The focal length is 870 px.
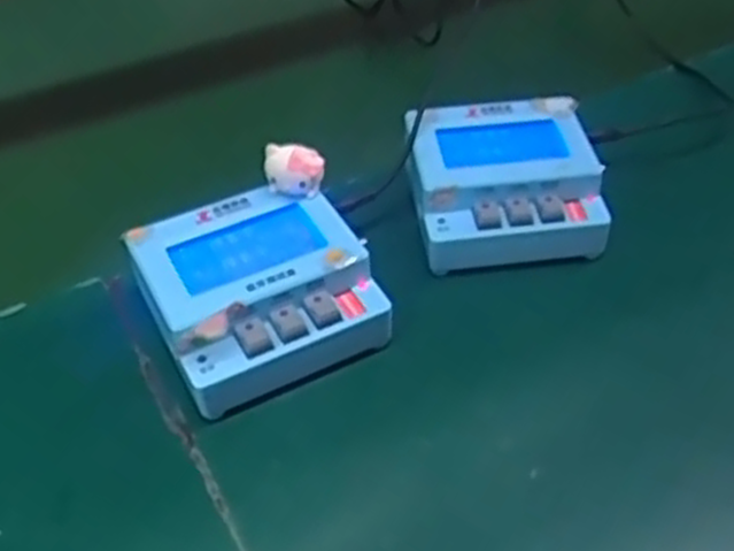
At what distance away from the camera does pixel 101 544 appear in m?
0.377

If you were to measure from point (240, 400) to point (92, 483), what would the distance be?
0.073m

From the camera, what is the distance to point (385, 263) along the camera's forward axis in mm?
480

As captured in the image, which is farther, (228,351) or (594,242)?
(594,242)

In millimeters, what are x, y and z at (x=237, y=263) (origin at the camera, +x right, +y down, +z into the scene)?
(-63, -6, 430)

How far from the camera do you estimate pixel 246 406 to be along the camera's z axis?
1.374 ft

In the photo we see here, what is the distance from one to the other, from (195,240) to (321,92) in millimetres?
288

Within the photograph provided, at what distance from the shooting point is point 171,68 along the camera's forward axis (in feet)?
2.180

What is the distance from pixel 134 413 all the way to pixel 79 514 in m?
0.054

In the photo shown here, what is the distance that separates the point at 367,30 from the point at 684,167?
267 millimetres

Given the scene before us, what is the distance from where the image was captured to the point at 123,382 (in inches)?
17.24

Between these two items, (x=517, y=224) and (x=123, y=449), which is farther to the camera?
(x=517, y=224)

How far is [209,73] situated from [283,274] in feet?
1.010

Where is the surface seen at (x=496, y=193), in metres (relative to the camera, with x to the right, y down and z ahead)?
(0.070, -0.044, 0.465)

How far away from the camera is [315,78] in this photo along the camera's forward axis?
687mm

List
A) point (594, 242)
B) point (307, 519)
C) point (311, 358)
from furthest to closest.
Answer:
point (594, 242) → point (311, 358) → point (307, 519)

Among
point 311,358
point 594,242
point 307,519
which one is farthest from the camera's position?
point 594,242

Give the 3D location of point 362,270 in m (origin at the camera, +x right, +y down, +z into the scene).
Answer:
(-0.002, -0.002, 0.435)

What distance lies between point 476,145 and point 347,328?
143 mm

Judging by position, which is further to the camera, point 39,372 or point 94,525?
point 39,372

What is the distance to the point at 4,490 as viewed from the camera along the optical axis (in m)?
0.397

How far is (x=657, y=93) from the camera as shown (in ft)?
2.138

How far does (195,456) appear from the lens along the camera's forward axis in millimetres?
404
